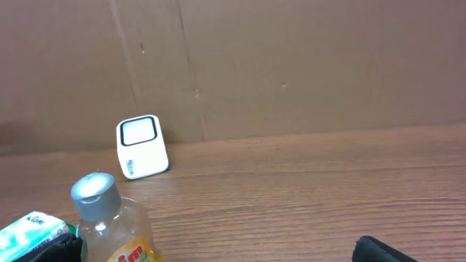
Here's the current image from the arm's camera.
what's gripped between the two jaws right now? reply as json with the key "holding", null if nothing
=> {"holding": null}
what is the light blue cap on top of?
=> a bottle
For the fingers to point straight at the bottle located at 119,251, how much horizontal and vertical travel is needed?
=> Left: 8.1 cm, down: 8.6 cm
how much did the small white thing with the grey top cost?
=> i can't tell its price from a photo.
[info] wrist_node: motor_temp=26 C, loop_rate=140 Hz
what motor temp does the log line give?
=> the log gives a motor temp of 26 C.
